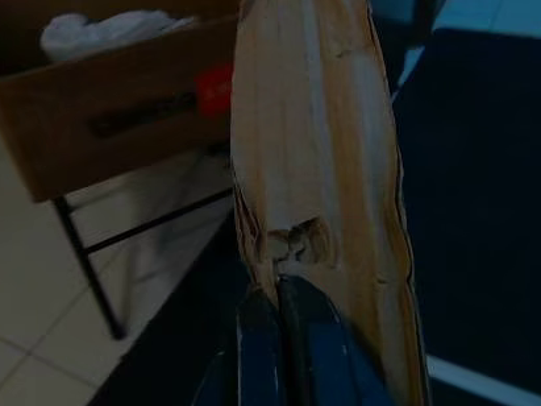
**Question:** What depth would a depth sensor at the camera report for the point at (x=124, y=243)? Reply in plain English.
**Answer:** About 1.130 m from the camera.

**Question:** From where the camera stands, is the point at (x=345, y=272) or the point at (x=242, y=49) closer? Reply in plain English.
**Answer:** Looks like the point at (x=345, y=272).

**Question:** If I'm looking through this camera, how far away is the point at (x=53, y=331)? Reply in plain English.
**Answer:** I'd estimate 0.973 m.

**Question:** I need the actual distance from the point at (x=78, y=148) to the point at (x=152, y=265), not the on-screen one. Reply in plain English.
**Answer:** Just about 0.489 m.

